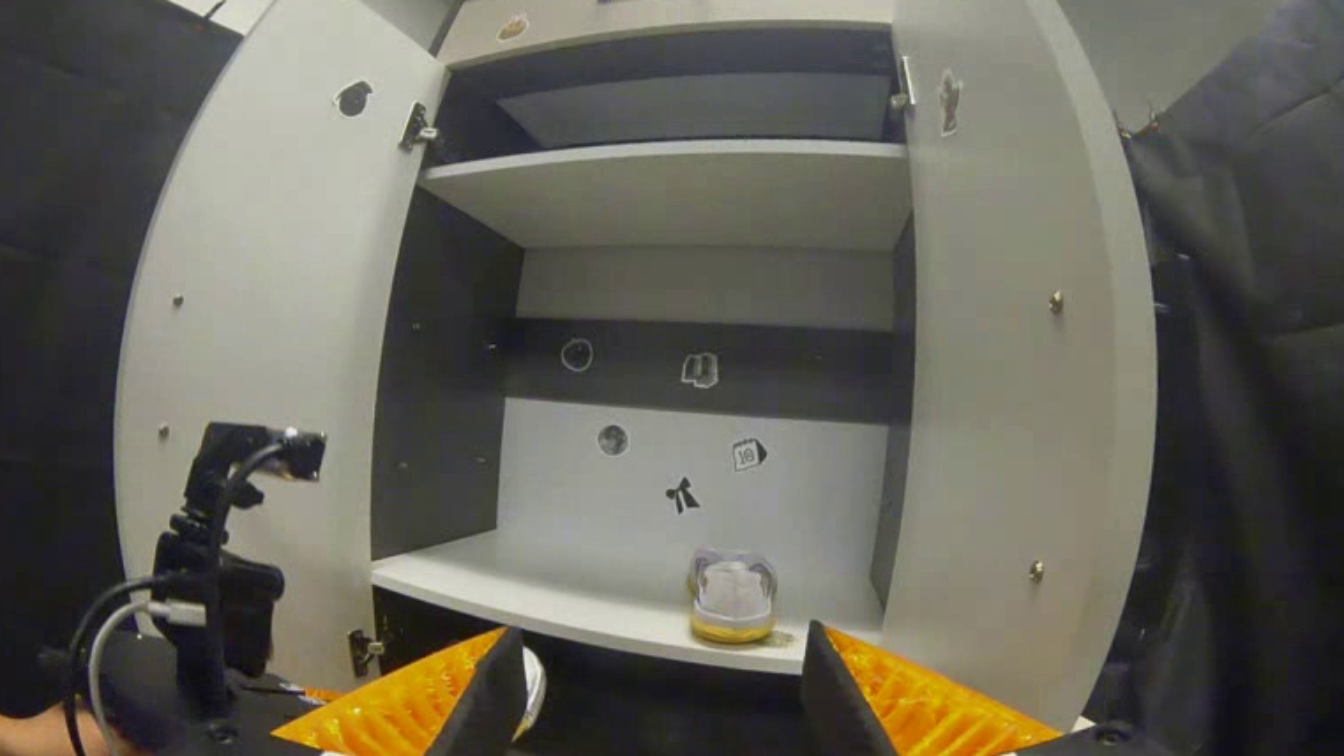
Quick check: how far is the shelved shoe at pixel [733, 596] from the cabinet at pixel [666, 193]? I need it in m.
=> 0.424
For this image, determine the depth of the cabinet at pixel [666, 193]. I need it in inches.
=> 20.7
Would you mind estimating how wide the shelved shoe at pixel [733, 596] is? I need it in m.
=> 0.067
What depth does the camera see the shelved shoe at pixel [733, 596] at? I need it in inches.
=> 15.7
